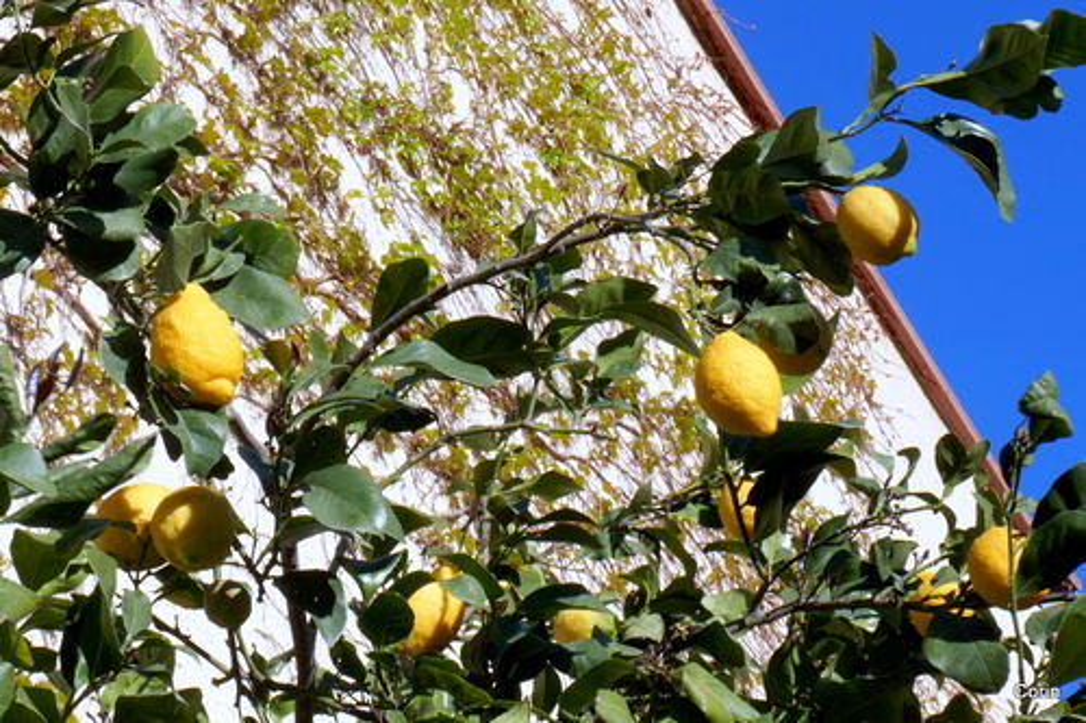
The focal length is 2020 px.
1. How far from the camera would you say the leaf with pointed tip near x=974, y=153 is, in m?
approximately 1.52 m
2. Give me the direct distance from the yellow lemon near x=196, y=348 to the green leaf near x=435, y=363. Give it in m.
approximately 0.20 m
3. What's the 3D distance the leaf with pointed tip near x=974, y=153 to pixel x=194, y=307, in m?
approximately 0.59 m
